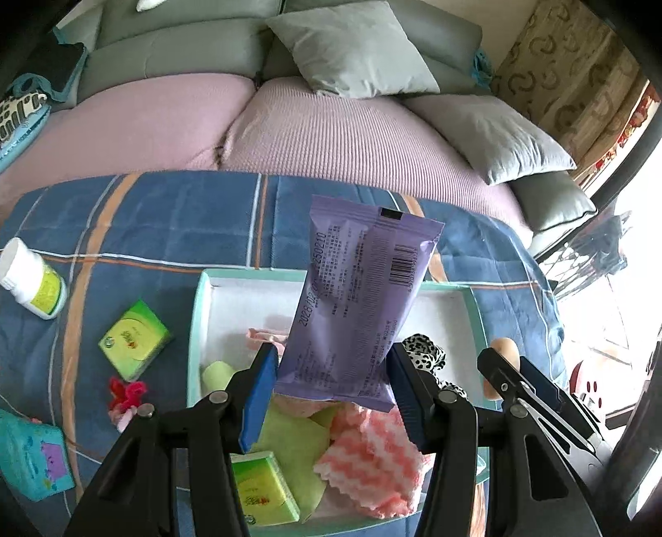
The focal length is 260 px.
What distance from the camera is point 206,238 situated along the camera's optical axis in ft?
0.82

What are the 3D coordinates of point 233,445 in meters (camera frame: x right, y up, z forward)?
(-0.029, -0.048, 0.060)

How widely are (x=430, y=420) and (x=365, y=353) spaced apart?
0.149ft

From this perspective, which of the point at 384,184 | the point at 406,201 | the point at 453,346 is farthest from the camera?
the point at 384,184

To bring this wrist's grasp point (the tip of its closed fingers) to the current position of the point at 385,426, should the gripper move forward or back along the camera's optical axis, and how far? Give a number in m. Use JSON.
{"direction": "forward", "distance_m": 0.036}

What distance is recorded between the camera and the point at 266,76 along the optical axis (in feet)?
1.97

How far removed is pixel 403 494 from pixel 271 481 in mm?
95

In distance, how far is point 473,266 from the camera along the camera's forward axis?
331mm

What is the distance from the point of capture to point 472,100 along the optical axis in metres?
0.50

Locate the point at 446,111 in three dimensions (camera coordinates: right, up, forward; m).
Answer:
(0.308, 0.457, 0.505)

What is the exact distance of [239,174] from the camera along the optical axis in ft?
1.01

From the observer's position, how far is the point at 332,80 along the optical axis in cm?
47.3

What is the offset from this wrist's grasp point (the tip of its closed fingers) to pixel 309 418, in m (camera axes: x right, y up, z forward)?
(-0.016, -0.074, 0.053)

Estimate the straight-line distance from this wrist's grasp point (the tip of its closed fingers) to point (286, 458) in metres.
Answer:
0.11

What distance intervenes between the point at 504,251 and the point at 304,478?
1.429 feet

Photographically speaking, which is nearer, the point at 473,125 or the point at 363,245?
the point at 363,245

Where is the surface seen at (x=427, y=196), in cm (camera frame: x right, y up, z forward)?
(17.8, 15.9, 41.9)

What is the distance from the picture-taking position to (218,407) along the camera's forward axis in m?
0.07

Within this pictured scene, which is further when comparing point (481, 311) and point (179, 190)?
point (481, 311)

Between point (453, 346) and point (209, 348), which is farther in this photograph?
point (453, 346)

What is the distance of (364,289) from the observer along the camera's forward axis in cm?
11.0

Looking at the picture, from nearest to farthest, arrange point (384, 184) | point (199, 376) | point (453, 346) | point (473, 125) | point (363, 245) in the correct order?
point (363, 245), point (199, 376), point (453, 346), point (384, 184), point (473, 125)

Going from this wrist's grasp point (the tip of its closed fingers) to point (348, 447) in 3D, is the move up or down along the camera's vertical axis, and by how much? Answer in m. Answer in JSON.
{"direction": "down", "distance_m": 0.089}

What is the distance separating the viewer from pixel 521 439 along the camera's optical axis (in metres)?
0.05

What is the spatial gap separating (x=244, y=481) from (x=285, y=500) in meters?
0.03

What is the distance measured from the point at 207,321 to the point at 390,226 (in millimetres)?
180

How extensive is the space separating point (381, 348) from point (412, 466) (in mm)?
110
